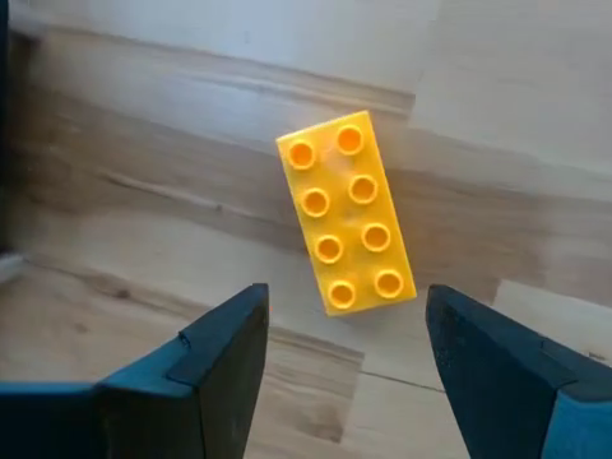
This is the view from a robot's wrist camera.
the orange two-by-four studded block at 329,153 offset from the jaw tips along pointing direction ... 0.04m.
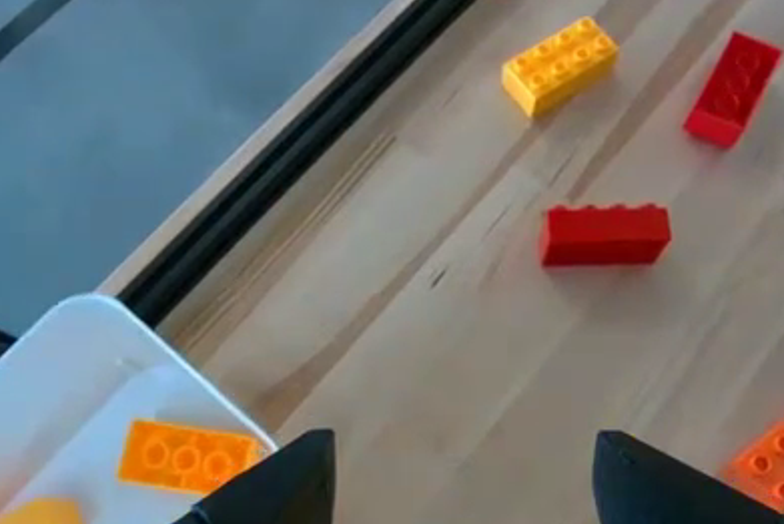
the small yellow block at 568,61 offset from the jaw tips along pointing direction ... 0.33m.
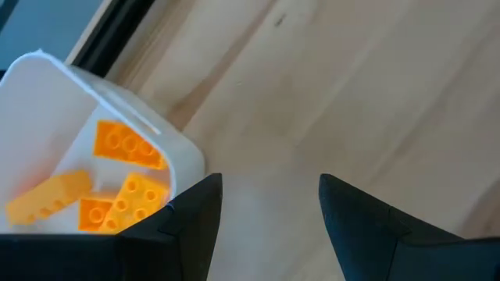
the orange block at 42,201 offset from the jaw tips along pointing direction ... 0.09m.
